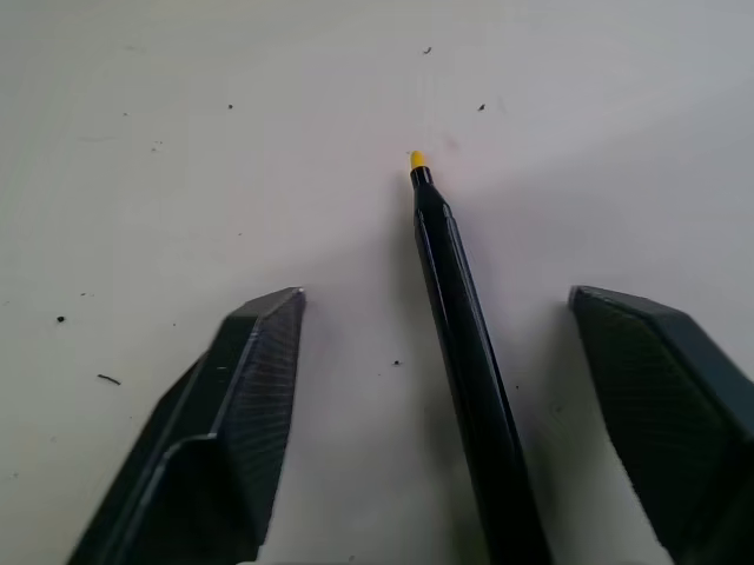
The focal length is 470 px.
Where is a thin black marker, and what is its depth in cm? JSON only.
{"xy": [462, 352], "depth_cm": 9.4}
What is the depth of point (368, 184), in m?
0.120
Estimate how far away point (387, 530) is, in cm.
9.0
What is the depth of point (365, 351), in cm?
10.4
